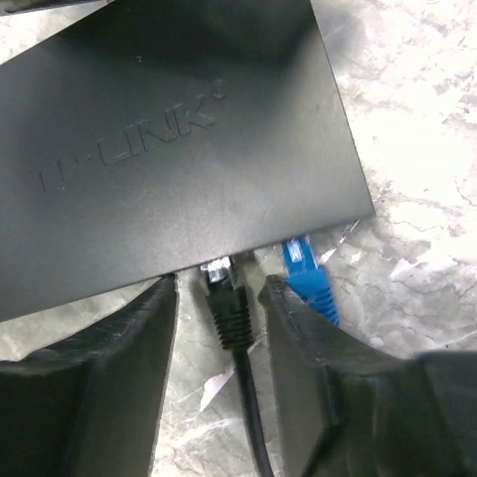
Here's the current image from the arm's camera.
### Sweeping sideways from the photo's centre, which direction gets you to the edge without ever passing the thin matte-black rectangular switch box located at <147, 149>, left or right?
right

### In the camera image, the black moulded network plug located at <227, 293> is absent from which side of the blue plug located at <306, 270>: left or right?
right

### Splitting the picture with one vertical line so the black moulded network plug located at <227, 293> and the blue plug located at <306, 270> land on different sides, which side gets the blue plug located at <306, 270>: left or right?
right

